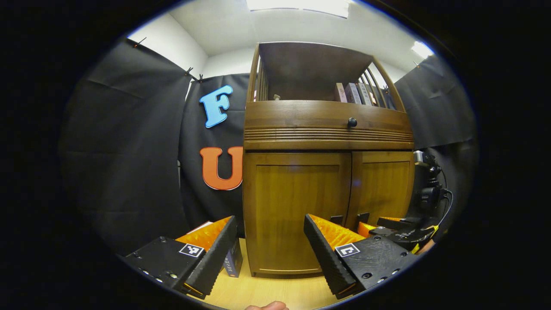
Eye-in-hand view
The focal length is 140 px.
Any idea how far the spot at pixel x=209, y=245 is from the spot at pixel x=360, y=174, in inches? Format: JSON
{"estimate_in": 14.4}

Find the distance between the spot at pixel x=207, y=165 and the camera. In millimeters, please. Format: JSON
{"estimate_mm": 779}

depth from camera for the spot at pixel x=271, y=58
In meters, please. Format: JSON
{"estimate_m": 0.526}

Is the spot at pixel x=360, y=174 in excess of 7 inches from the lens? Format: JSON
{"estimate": true}

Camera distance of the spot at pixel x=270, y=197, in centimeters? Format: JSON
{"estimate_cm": 32.4}

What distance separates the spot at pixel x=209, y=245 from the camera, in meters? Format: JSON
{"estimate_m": 0.077}

